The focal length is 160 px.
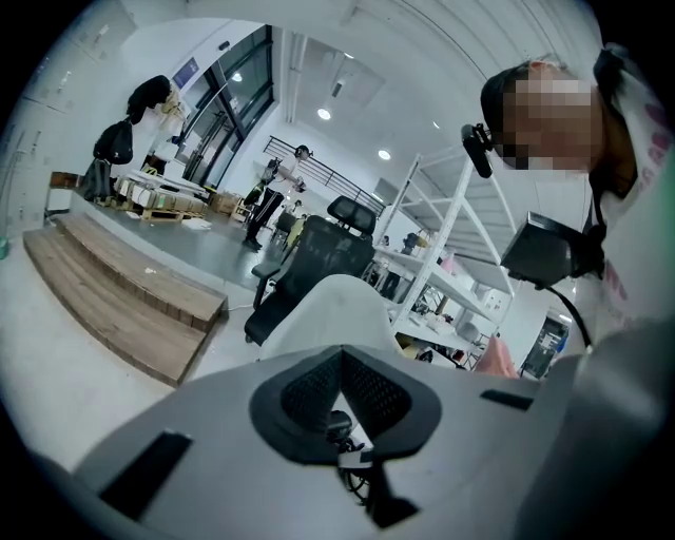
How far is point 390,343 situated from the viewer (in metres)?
0.484

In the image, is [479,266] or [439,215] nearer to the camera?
[439,215]

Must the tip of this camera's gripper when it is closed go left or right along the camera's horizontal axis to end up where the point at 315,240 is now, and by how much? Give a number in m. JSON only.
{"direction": "left", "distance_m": 0.159}

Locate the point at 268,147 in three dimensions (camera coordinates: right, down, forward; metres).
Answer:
(-2.843, -4.844, 5.097)

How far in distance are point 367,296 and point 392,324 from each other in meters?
0.361

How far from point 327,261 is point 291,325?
0.678m

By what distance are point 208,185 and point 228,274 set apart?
4.759 m

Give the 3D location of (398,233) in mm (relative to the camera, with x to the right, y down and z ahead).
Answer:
(1994, -1187, 5166)

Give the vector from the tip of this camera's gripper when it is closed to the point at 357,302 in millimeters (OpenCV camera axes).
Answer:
(46, 53, 379)

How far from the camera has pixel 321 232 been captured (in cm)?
99.8

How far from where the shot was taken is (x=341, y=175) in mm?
6146

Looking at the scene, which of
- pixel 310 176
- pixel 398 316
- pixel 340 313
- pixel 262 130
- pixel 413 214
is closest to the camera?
pixel 340 313

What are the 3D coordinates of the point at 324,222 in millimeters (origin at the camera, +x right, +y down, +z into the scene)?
(-100, -302, 1007)

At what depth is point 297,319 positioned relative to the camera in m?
0.372

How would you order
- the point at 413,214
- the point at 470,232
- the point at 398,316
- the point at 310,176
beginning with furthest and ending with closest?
the point at 310,176
the point at 413,214
the point at 470,232
the point at 398,316

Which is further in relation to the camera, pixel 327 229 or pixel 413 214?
pixel 413 214

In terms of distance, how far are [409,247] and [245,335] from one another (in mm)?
1355

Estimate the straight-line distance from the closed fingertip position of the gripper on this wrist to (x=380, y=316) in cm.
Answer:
43.0

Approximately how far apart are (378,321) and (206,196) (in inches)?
213.43

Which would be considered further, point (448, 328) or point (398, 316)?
point (448, 328)

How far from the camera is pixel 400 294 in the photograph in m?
4.126

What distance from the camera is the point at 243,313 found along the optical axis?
1.094 m

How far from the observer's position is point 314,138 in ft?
18.041

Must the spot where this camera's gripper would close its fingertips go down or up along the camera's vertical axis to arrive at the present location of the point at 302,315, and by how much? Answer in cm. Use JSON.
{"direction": "down", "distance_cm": 6.7}

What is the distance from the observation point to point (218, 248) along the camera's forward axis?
149.9cm

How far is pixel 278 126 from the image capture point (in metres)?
4.964

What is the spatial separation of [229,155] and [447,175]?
609.0cm
